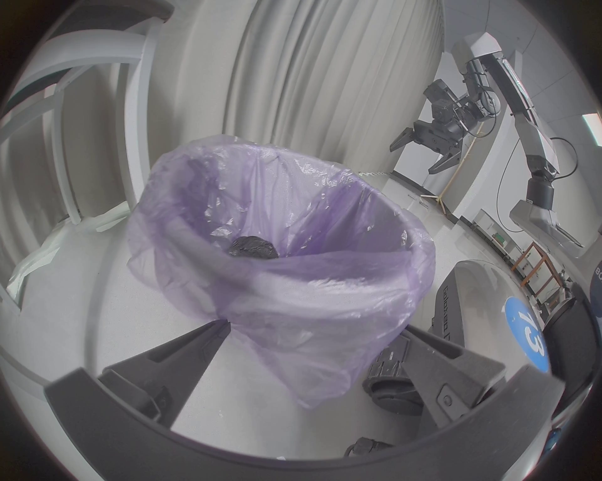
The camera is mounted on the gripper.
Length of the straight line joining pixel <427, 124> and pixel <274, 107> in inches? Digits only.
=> 15.6
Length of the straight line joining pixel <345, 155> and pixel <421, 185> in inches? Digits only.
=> 91.2
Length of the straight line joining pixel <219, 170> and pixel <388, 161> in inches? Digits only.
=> 93.7
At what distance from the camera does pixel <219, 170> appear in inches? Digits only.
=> 6.9
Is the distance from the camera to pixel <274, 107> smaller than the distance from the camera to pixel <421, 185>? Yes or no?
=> yes
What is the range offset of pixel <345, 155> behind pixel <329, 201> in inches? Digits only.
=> 29.8
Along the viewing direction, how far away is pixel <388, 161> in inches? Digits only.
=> 75.3
